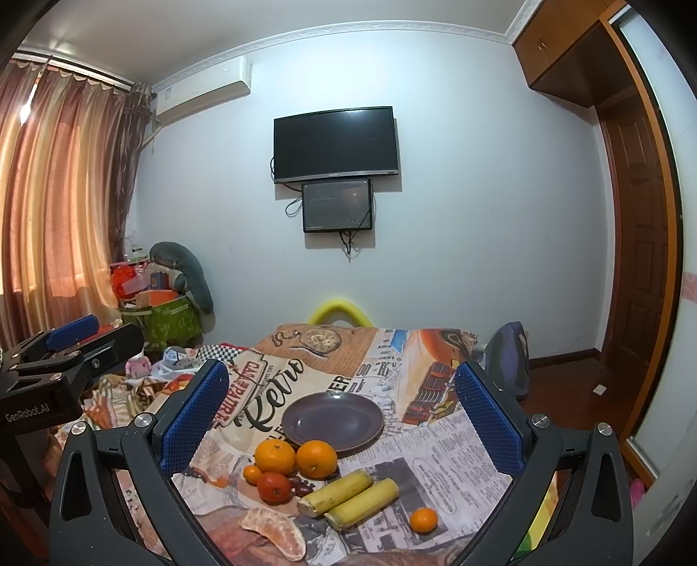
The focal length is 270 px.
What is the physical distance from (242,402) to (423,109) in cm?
171.6

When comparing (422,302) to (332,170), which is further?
(422,302)

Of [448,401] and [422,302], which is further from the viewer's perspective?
[422,302]

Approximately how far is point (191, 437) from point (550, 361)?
2178 millimetres

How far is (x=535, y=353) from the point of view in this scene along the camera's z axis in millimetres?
1502

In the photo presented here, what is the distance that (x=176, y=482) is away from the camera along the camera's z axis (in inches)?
11.17

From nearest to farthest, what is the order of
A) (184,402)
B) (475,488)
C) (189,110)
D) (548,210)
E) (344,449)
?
1. (184,402)
2. (475,488)
3. (344,449)
4. (548,210)
5. (189,110)

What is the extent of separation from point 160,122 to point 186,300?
1.512 meters

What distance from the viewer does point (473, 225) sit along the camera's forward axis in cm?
141.8

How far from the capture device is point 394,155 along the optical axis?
135.0 centimetres

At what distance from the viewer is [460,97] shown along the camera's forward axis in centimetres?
126.4

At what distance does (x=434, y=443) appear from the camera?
39.8 cm

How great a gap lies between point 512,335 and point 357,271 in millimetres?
1002

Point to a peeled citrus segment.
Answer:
(275,533)

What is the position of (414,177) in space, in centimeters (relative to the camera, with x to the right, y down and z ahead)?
(42.8, -63.9, 142.0)

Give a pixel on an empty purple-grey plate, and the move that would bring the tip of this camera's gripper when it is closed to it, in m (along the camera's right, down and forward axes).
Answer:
(332,420), offset (-0.017, 0.224, 0.358)

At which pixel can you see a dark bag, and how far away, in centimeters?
[508,357], 127.2 centimeters

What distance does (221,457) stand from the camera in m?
0.368

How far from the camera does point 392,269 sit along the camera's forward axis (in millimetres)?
1539

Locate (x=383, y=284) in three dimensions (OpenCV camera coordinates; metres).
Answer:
(0.251, -0.026, 1.563)
